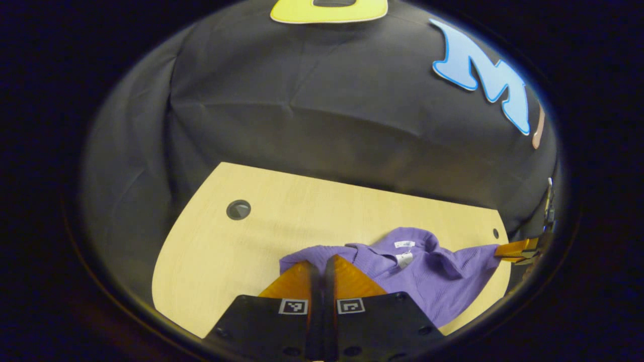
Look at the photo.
How far back from the lens is the white label seen at 404,244? Measure in cm. No need to be exact. Number only. 29
Need the farther of the purple collared garment seen at 427,271 and the round dark grommet seen at 238,209 from the camera. round dark grommet
closest to cam between the light wooden table seen at 282,215 and point 443,208? light wooden table seen at 282,215
How far would I have to move to get from the light wooden table seen at 282,215 to point 449,238 in a straight line? Measure in cm. No need to be exact. Number only. 47
How much distance separates the camera from point 266,101? Measure in cm. No need to be exact. Number only. 35
What's the range from the camera to point 327,236? Measure in cm. No need to be exact. Number only. 33
